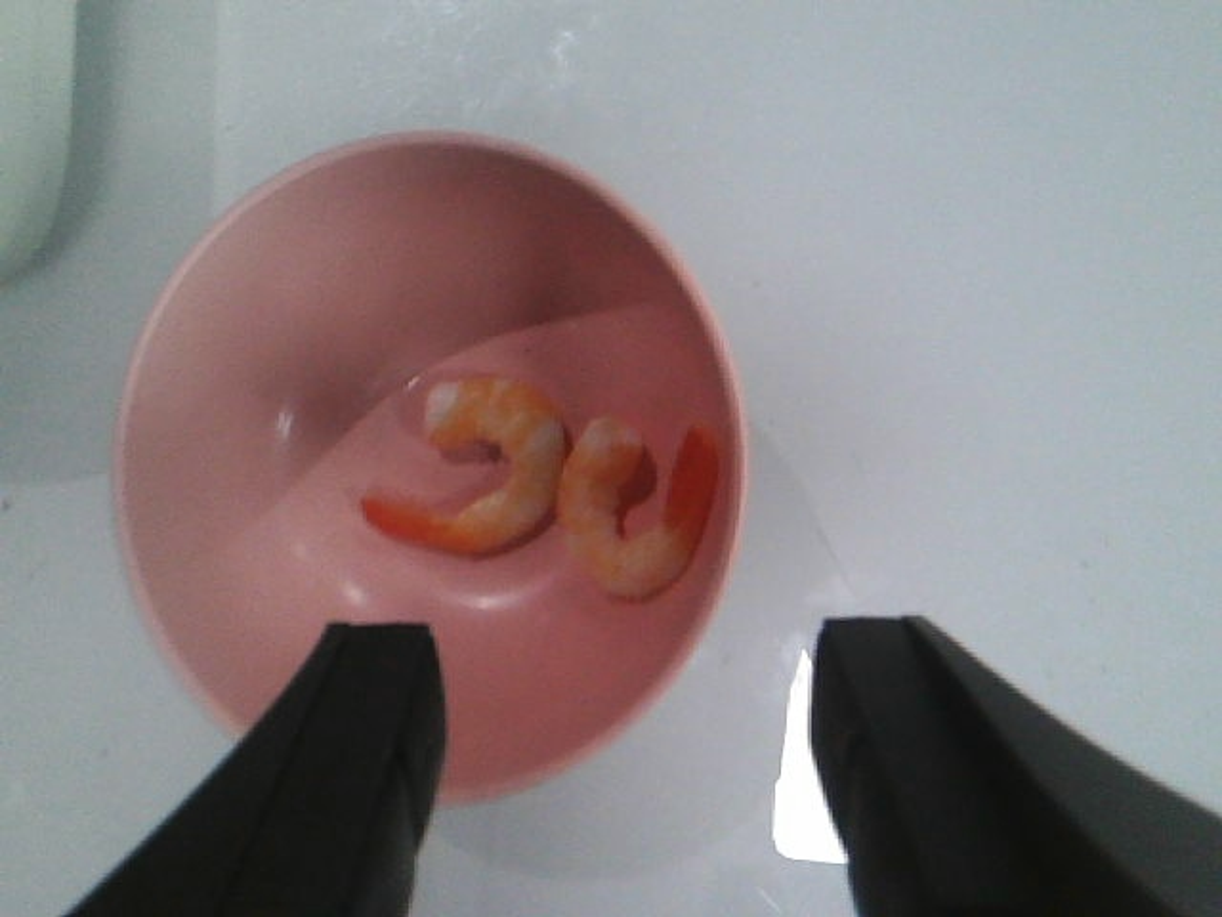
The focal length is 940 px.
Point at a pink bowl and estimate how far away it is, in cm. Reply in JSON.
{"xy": [401, 258], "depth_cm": 22.4}
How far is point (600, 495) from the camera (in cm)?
23.1
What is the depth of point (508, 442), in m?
0.240
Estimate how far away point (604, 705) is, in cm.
19.9
